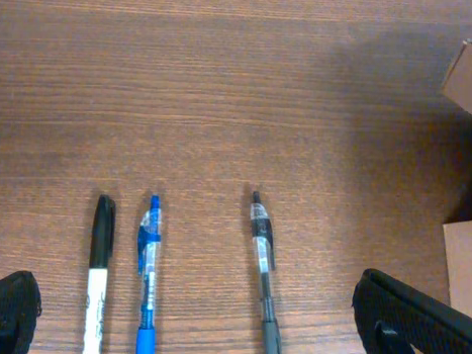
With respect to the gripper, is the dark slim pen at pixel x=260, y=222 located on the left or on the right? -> Easy: right.
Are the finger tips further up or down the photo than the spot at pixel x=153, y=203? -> The finger tips are further down in the photo.
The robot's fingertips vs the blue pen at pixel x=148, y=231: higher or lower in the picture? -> The robot's fingertips are lower in the picture.
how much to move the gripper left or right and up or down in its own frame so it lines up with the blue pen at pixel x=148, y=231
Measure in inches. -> It's 1.4in left and 2.5in down in the gripper's frame.
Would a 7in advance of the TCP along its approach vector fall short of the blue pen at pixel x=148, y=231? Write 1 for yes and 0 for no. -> 0
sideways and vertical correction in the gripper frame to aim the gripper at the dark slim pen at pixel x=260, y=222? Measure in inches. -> Shift 1.7in right and 2.4in down.
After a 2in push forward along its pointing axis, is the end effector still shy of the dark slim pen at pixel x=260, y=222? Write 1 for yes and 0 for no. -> 1
